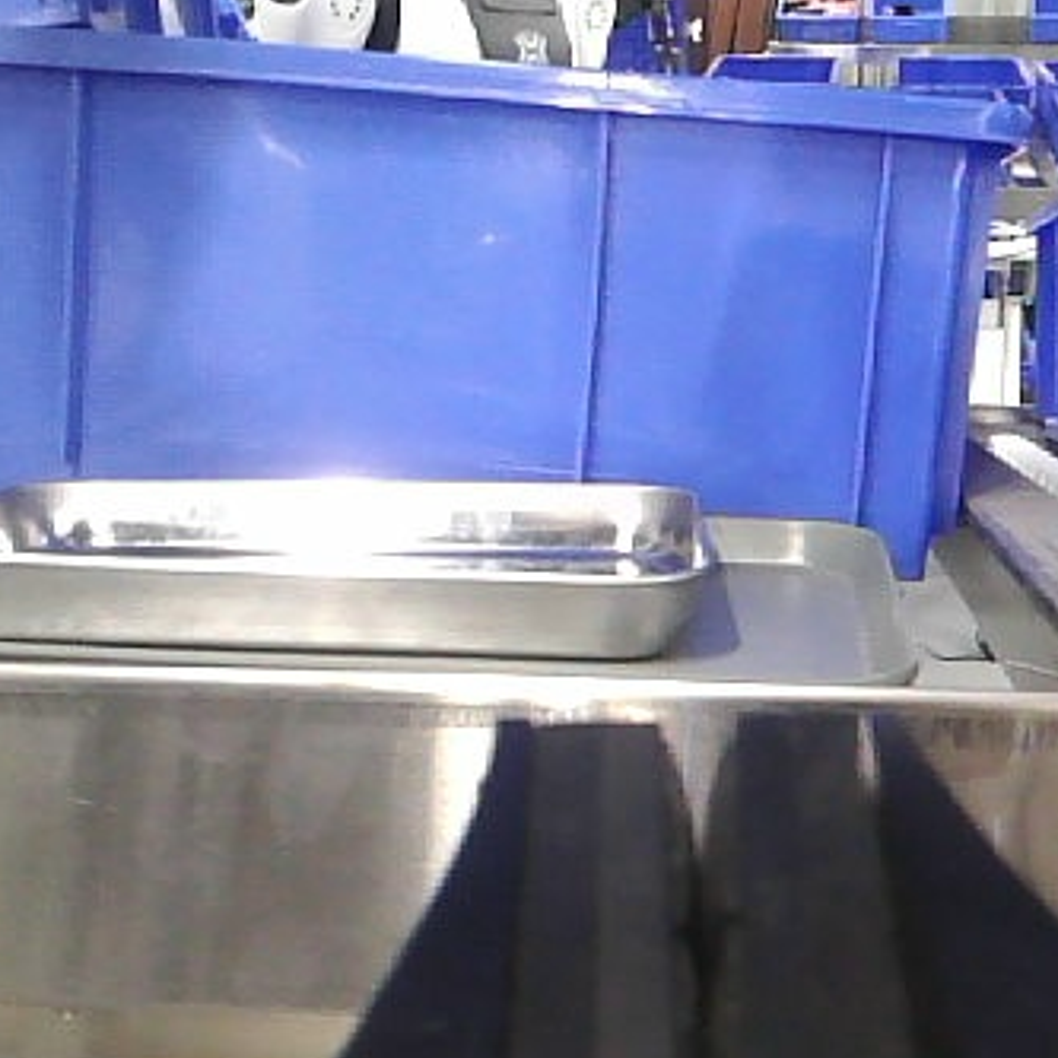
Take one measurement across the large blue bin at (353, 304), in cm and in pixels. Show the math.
True span ≈ 15.0 cm
Edges: (339, 471), (374, 56)
Span in pixels = √((374 − 339)² + (471 − 56)²) = 416 px
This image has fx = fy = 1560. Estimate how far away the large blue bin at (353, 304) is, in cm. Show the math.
Distance = focal length × true span ÷ span in pixels = 1560 × 15.0 ÷ 416 = 56.2 cm
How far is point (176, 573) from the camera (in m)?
0.360
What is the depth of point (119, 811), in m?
0.309
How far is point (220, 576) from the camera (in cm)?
35.9
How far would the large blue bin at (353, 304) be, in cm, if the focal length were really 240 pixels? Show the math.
Distance = focal length × true span ÷ span in pixels = 240 × 15.0 ÷ 416 = 8.7 cm
